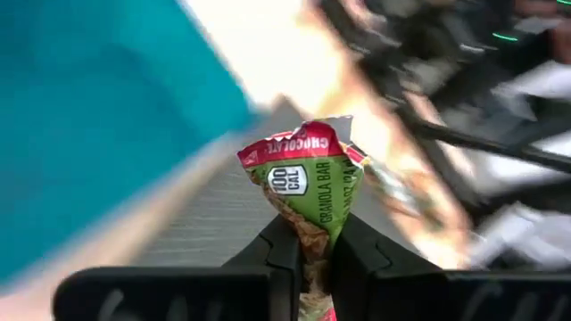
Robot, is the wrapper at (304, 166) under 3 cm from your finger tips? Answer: No.
